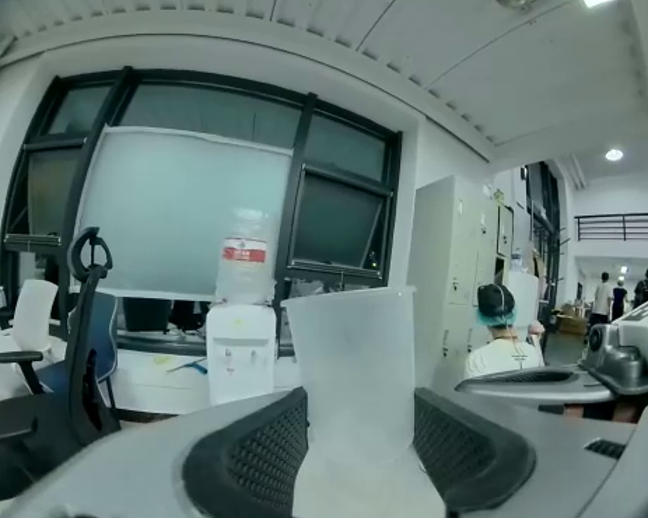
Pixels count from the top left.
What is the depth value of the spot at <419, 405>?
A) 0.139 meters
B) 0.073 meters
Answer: B
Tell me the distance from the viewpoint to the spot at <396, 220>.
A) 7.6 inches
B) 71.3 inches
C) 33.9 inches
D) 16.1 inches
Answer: B
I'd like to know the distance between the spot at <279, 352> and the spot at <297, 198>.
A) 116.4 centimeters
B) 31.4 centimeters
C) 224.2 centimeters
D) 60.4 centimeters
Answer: A
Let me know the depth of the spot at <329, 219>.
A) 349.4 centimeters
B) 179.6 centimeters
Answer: B
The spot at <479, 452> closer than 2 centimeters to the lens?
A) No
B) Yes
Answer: A
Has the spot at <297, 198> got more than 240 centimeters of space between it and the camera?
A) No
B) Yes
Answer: A
